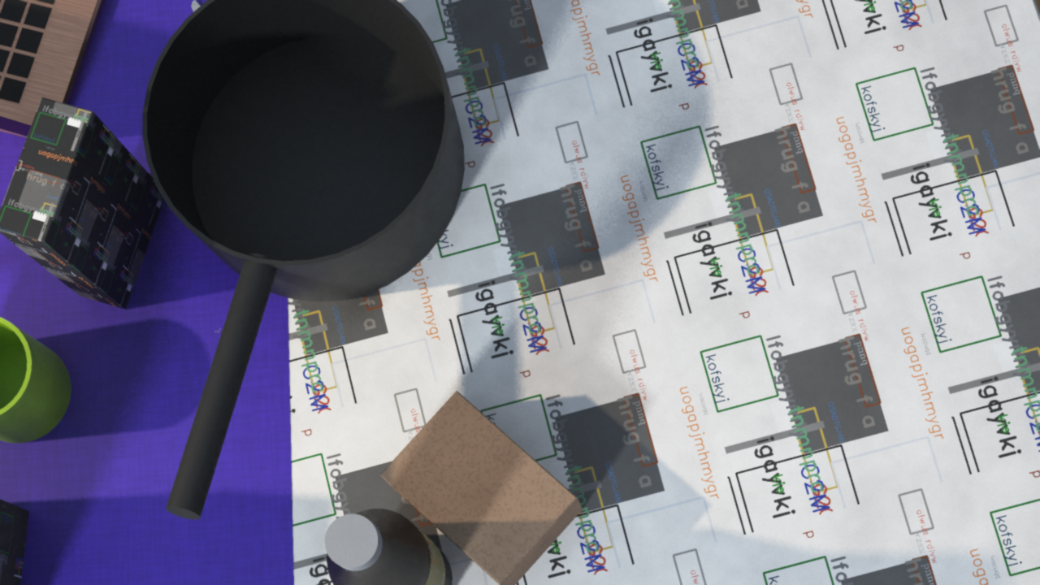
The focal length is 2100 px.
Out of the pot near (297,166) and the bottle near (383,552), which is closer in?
the bottle
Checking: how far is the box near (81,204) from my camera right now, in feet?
roughly 4.3 ft
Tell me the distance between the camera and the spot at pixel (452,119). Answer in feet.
roughly 4.5 ft
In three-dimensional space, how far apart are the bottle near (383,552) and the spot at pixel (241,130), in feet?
roughly 1.3 ft
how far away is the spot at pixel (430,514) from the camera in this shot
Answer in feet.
roughly 4.4 ft
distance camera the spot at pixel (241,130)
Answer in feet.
roughly 4.8 ft
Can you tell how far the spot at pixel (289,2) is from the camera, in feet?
roughly 4.7 ft
